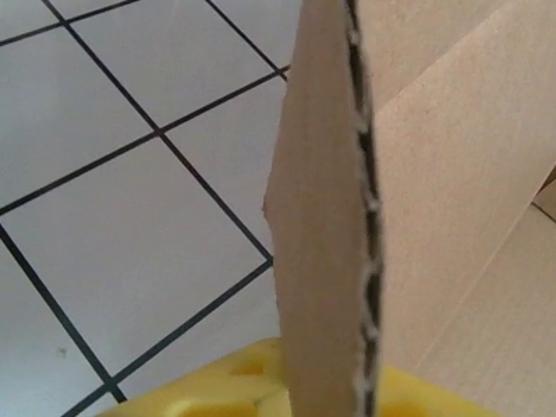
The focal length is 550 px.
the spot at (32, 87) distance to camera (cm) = 30.9
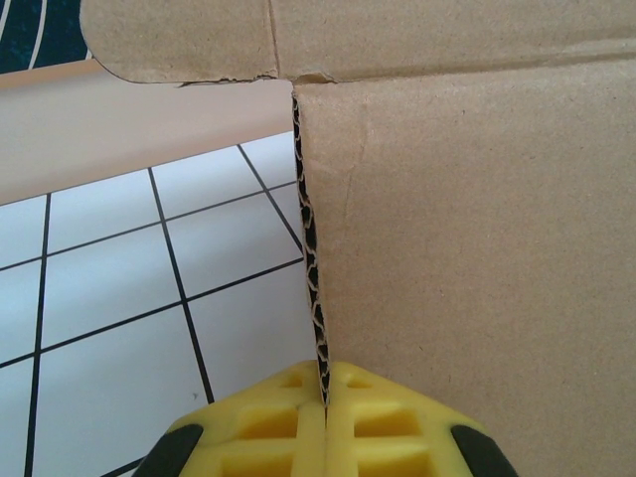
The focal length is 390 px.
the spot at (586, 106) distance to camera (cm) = 11.0
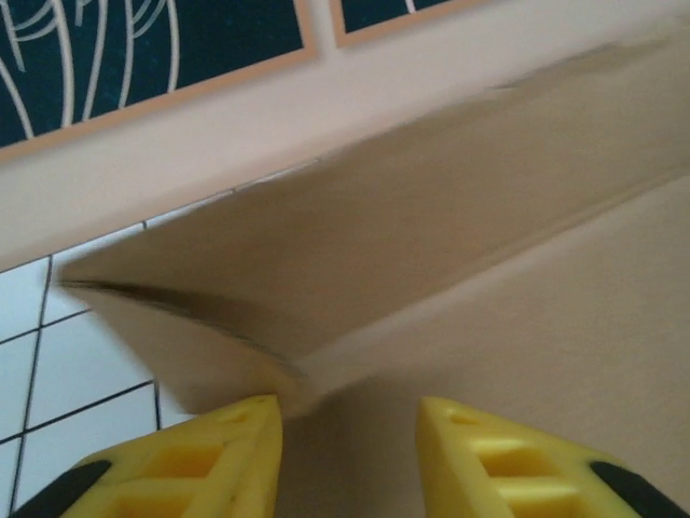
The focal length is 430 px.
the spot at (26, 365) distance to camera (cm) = 35.2
